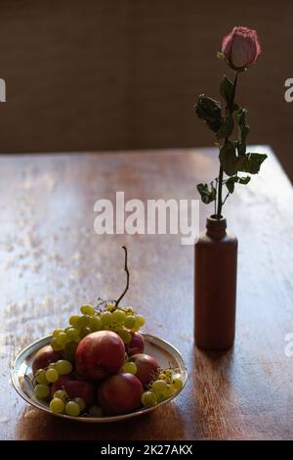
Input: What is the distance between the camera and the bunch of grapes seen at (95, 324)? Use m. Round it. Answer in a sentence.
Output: The depth of the bunch of grapes seen at (95, 324) is 1.7 meters.
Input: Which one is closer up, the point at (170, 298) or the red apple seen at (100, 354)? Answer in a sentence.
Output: In this photo, of the point at (170, 298) and the red apple seen at (100, 354), the one closer to the camera is the red apple seen at (100, 354).
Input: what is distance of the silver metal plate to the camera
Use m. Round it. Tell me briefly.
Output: The depth of the silver metal plate is 1.8 meters.
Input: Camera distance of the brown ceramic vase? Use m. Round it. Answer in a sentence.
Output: The camera depth at the brown ceramic vase is 1.9 meters.
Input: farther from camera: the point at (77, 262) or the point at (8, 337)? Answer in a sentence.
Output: Of the point at (77, 262) and the point at (8, 337), the more distant from the viewpoint is the point at (77, 262).
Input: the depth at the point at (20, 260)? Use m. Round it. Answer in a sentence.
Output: The camera sees the point at (20, 260) at a depth of 2.3 meters.
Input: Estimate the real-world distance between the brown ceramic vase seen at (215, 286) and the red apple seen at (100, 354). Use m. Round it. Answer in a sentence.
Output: distance from the brown ceramic vase seen at (215, 286) to the red apple seen at (100, 354) is roughly 0.3 meters
